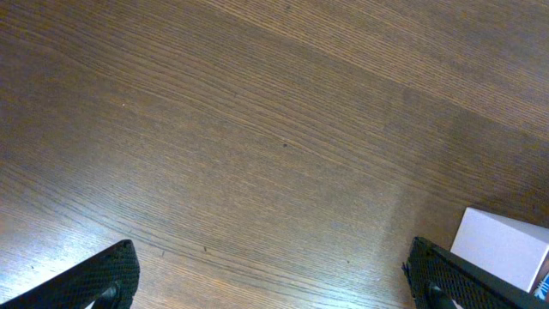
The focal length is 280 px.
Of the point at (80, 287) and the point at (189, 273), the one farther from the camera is the point at (189, 273).
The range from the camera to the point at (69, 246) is 316 mm.
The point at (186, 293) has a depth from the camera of 325 mm.
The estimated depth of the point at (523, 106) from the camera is 303 mm.
